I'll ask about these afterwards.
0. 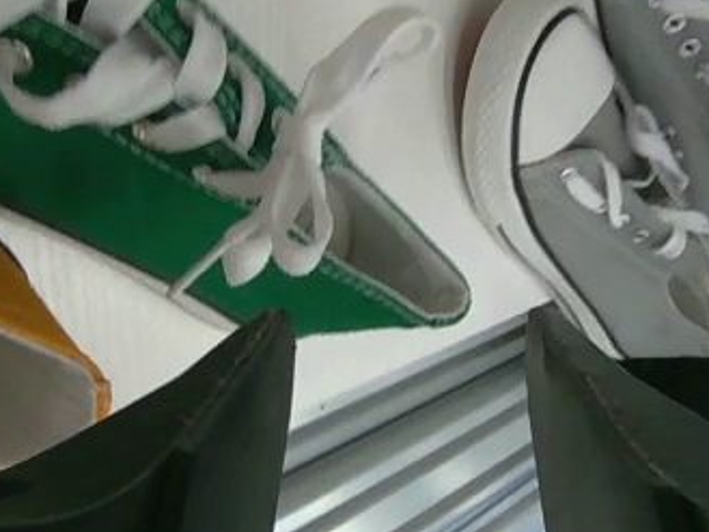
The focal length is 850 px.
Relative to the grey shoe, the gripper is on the left.
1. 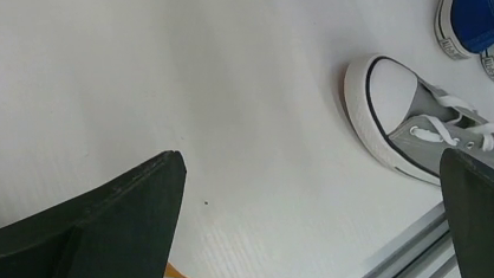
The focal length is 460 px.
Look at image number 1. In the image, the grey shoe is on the right.
